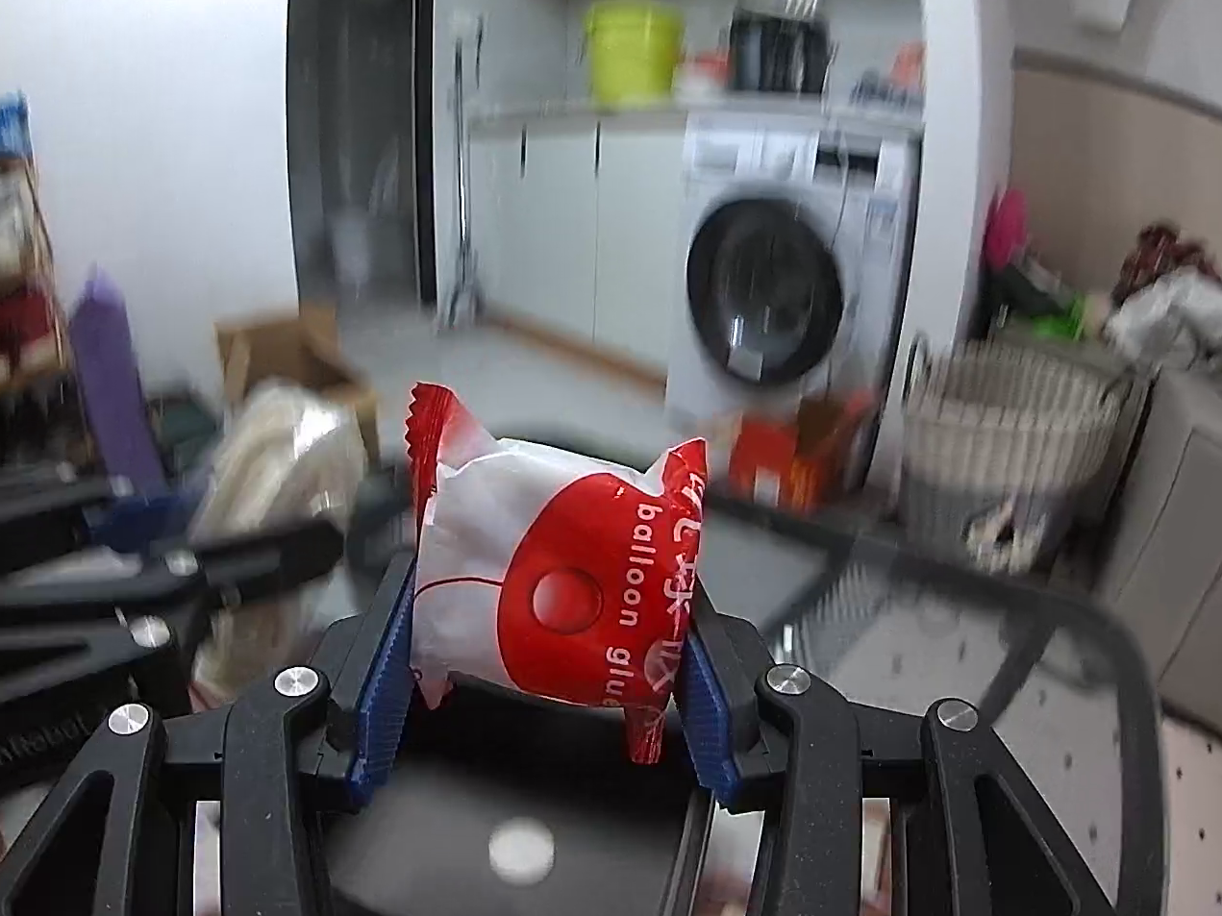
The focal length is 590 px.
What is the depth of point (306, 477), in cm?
13.8
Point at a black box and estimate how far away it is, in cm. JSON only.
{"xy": [512, 862], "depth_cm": 20.4}
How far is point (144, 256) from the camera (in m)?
1.098
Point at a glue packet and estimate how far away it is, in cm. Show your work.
Pixel: (561, 583)
Edges: (417, 549), (690, 605)
Size in the image = √((690 - 417)² + (605 - 549)²) = 279 px
Actual size ≈ 4.7 cm
Depth = focal length · actual size / size in the image = 590 · 4.7 / 279 = 9.9 cm
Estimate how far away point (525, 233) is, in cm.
201.7
